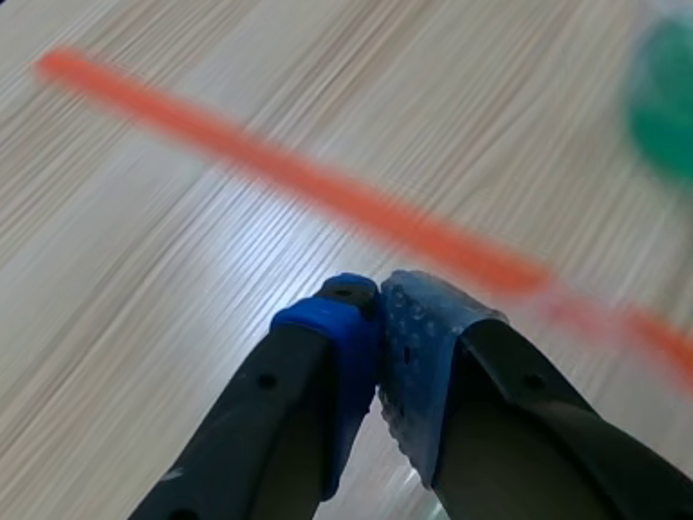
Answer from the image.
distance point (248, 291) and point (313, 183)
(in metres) 0.059
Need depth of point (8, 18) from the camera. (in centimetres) 41.3
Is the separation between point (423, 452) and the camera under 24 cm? yes
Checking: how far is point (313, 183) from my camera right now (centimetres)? 31.9
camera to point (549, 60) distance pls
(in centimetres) 33.7
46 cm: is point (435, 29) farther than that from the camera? no
